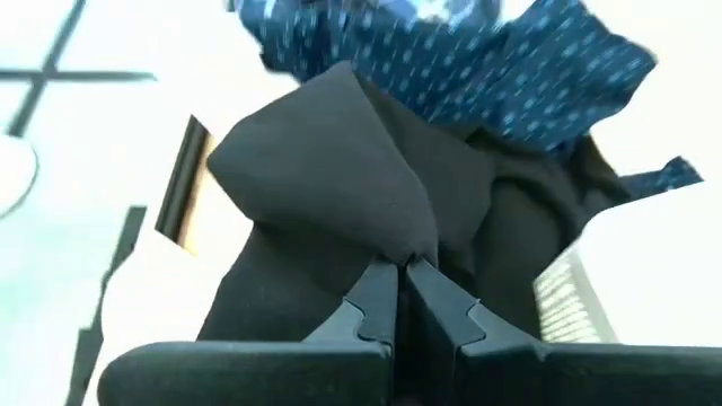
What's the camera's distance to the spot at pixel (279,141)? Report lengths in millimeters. Around 139 millimeters
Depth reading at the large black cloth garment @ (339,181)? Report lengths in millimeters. Around 128 millimeters
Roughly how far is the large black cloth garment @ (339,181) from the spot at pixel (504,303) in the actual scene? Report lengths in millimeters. Around 121 millimeters
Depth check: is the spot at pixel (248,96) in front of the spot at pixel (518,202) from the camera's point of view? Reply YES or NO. NO
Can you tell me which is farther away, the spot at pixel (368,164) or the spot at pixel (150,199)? The spot at pixel (150,199)
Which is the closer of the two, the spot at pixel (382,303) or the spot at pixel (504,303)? The spot at pixel (382,303)
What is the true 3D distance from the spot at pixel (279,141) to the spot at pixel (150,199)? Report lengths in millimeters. Around 348 millimeters
